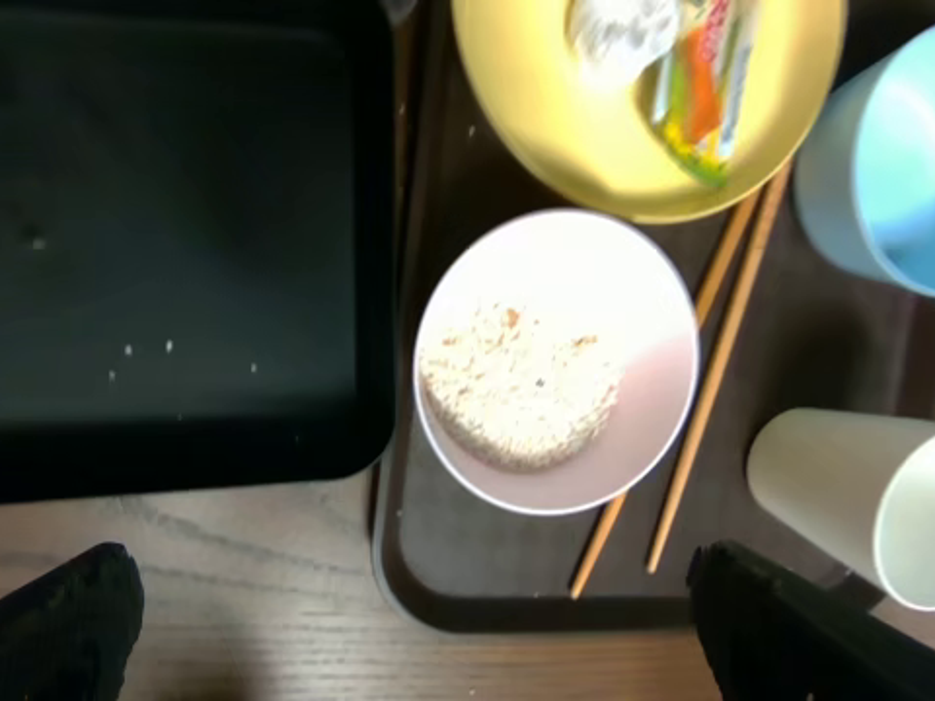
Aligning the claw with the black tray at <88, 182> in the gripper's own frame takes 12.4 cm left and 2.5 cm up.
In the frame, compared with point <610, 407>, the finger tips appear lower.
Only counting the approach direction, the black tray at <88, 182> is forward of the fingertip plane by 17.4 cm.
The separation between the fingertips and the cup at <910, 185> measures 36.3 cm.
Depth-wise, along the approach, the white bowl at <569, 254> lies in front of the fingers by 18.8 cm.
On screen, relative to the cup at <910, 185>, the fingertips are lower.
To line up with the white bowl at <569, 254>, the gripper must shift right.
